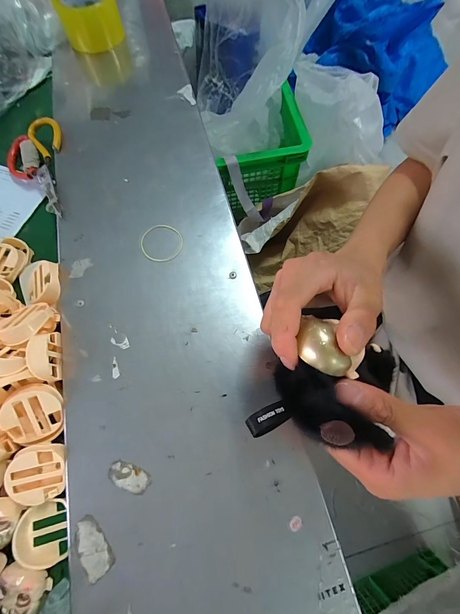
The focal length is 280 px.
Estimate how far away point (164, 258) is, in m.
0.36
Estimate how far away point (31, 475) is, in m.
0.27
